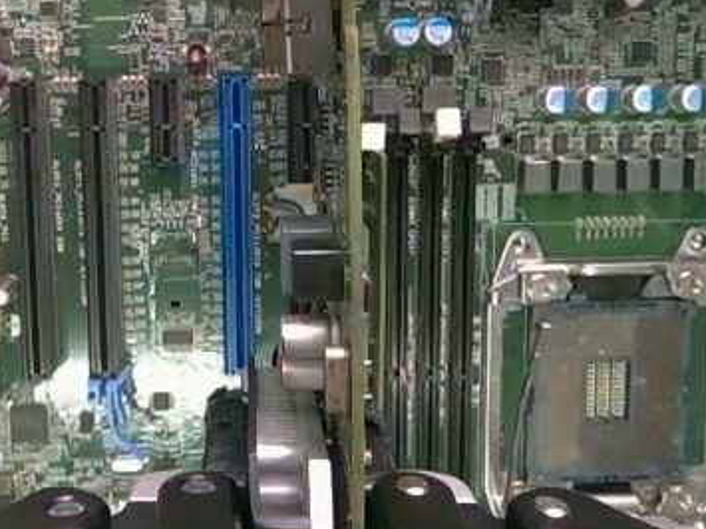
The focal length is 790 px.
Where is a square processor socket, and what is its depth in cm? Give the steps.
Pixel: (609, 396)
Endpoints: (603, 480), (615, 302)
Size in the image = √((615 - 603)² + (480 - 302)²) = 178 px
Real size ≈ 5.8 cm
Depth = focal length · real size / size in the image = 790 · 5.8 / 178 = 25.7 cm
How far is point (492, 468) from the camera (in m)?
0.248
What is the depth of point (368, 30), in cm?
23.5
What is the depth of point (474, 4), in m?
0.234
